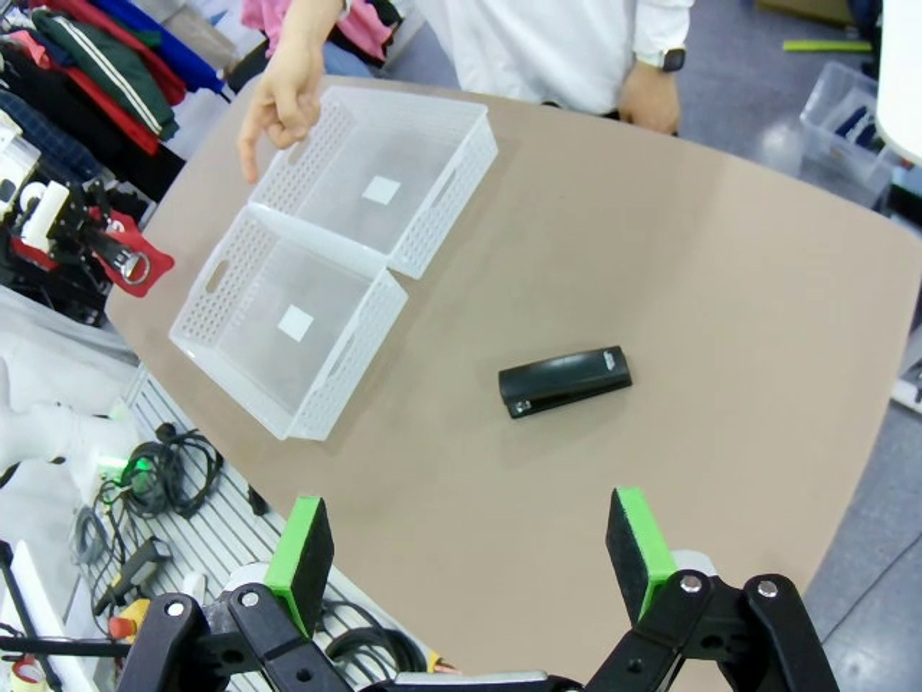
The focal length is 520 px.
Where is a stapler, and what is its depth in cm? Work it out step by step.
Position in the image: (565, 381)
Edge pixels: (501, 397), (626, 361)
Size in the image = √((626 − 501)² + (397 − 361)²) = 130 px
Actual size ≈ 11.4 cm
Distance from the camera = focal length × actual size / size in the image = 520 × 11.4 / 130 = 45.6 cm
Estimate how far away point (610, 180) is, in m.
0.54
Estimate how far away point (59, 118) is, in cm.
129.4
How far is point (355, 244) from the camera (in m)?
0.55
